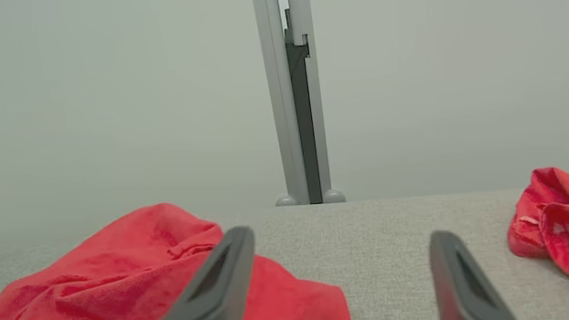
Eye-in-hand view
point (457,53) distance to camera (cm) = 67
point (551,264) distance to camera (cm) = 29
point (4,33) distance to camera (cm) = 77
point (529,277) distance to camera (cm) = 28
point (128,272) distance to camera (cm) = 25
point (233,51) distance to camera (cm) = 72
